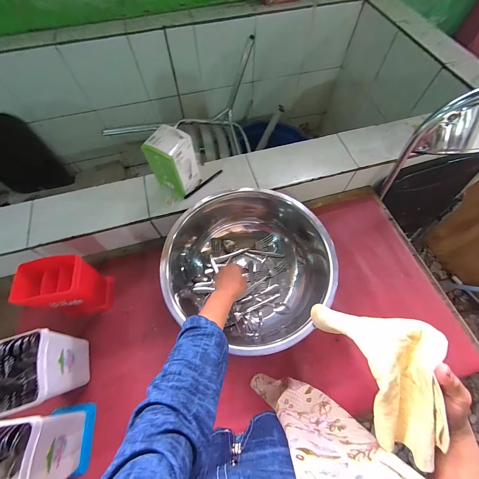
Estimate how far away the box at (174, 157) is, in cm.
57.7
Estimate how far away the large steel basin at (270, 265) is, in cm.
57.7
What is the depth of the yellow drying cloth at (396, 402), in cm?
31.9
